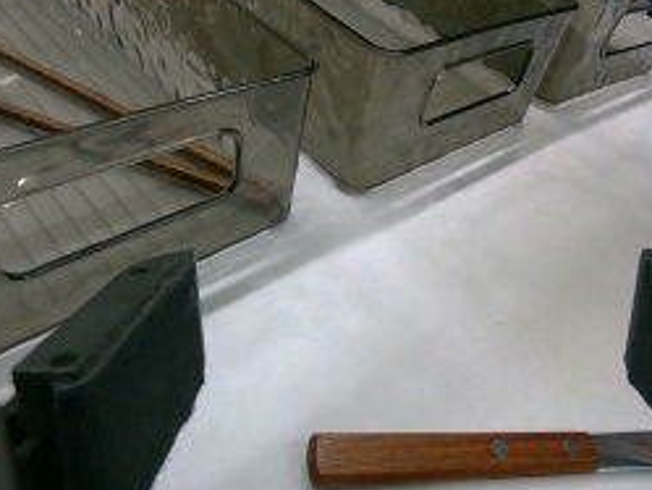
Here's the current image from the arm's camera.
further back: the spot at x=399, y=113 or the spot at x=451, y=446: the spot at x=399, y=113
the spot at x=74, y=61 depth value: 31.3 centimetres
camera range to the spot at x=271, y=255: 24.0 centimetres
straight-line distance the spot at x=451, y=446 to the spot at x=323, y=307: 7.3 centimetres
